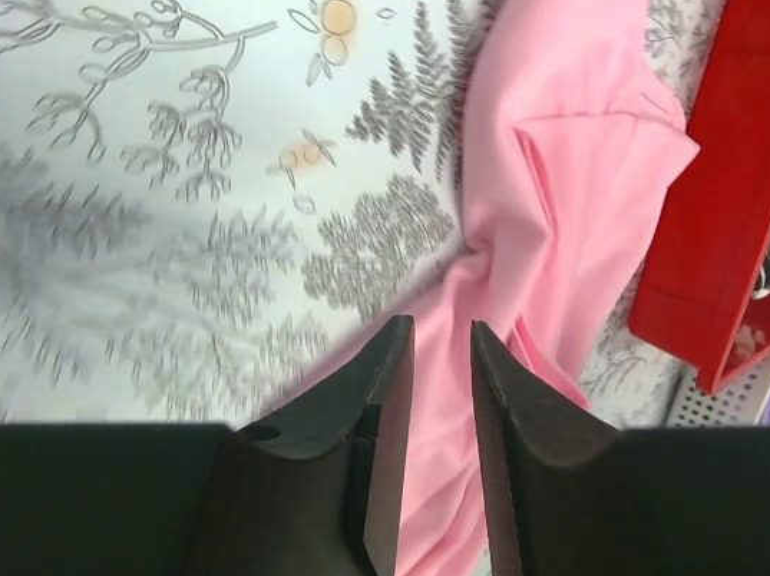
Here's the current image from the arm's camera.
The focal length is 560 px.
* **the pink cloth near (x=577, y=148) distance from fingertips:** 148 millimetres
